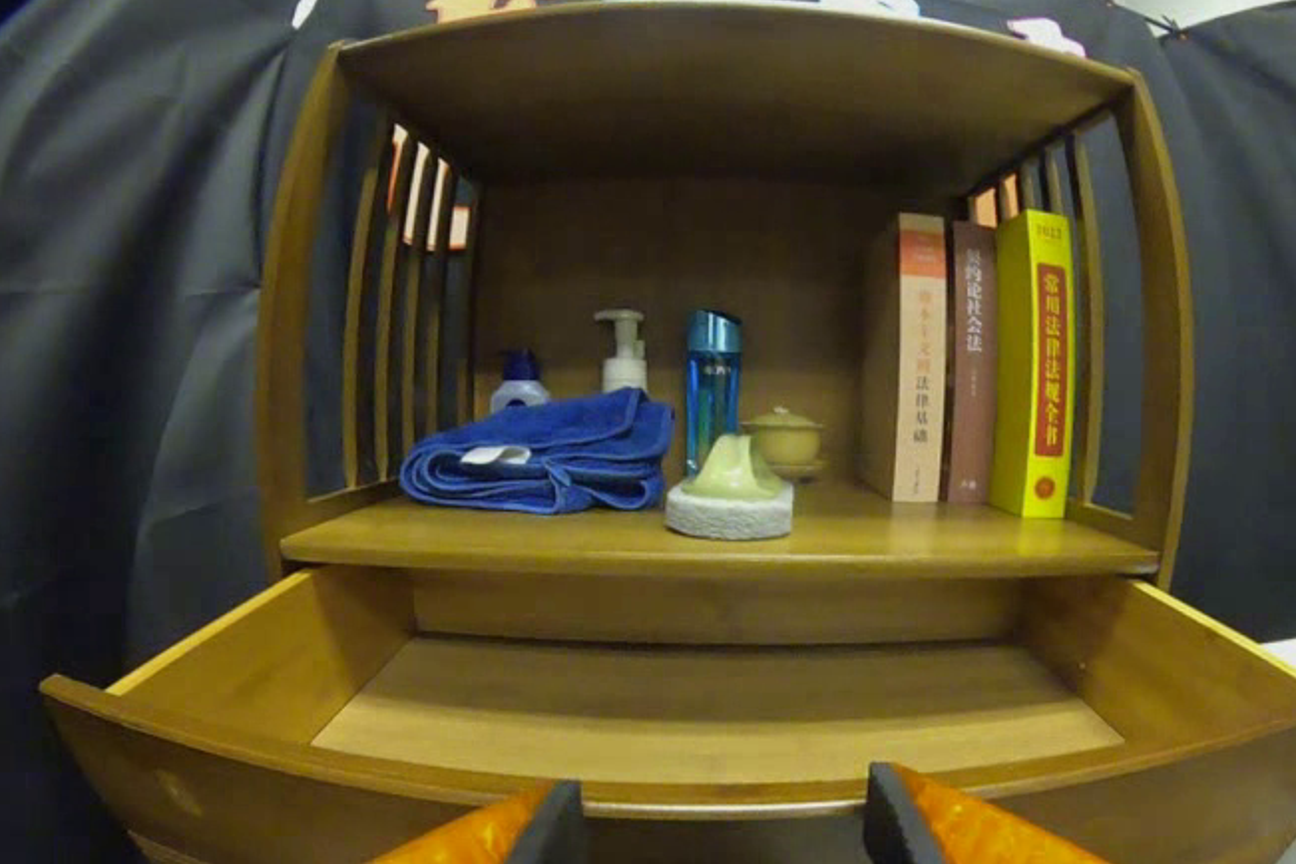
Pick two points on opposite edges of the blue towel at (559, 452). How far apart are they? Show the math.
True span ~ 19.4 cm
Edges: (405, 461), (666, 446)
Span in pixels = sqrt((666 - 405)**2 + (461 - 446)**2) = 261 px
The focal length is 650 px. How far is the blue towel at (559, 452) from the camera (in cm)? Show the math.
Depth = focal length * true span / span in pixels = 650 * 19.4 / 261 = 48.3 cm
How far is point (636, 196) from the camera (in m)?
0.620
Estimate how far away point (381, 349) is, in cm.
45.4
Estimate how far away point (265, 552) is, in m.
0.329
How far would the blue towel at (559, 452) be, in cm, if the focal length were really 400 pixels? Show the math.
Depth = focal length * true span / span in pixels = 400 * 19.4 / 261 = 29.7 cm
